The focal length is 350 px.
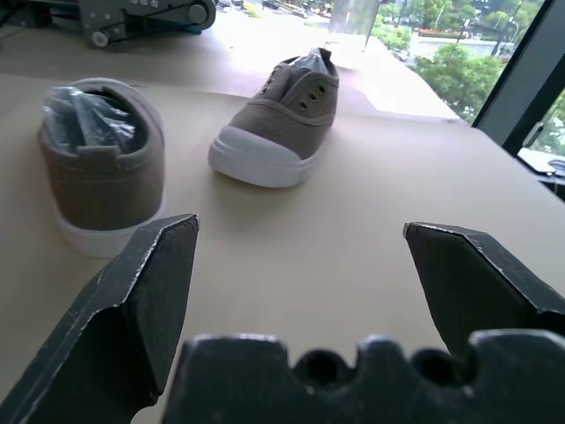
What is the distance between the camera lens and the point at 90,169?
159 mm

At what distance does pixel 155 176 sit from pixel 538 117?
1.236 metres

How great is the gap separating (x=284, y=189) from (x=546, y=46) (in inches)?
42.43

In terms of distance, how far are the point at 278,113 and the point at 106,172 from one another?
0.451 ft

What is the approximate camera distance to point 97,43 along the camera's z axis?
389mm

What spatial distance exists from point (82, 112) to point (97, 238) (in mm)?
67

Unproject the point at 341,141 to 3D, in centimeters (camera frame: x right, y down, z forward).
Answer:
(6.2, -6.8, 34.1)

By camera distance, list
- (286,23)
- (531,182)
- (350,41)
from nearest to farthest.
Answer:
(531,182) → (350,41) → (286,23)

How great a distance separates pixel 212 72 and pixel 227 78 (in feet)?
0.072

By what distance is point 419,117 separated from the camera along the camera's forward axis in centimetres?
43.7

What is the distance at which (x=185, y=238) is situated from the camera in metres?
0.091

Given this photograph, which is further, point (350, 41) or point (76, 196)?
point (350, 41)

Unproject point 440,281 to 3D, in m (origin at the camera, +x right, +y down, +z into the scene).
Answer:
(0.040, 0.017, 0.085)

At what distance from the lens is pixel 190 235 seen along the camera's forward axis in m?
0.095

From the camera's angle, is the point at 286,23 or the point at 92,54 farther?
the point at 286,23

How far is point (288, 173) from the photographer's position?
25.3cm

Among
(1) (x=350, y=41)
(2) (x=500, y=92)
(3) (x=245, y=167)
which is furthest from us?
(2) (x=500, y=92)

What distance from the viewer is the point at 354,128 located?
1.223 feet

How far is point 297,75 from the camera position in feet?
0.910

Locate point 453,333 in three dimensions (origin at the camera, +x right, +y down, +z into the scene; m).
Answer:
(0.041, 0.028, 0.080)

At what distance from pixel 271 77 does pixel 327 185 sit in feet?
0.337

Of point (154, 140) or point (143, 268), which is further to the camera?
point (154, 140)

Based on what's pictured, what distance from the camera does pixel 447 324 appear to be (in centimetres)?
8.3
